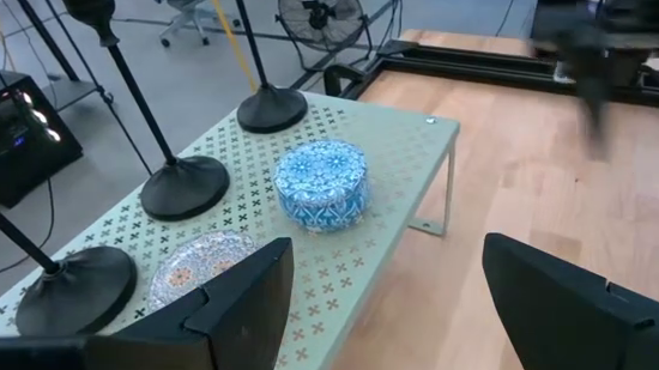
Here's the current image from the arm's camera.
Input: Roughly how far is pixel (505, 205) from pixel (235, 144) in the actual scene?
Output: 30.1 centimeters.
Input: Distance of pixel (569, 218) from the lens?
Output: 40.5 centimeters.
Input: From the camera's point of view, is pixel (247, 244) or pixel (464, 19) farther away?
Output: Pixel (464, 19).
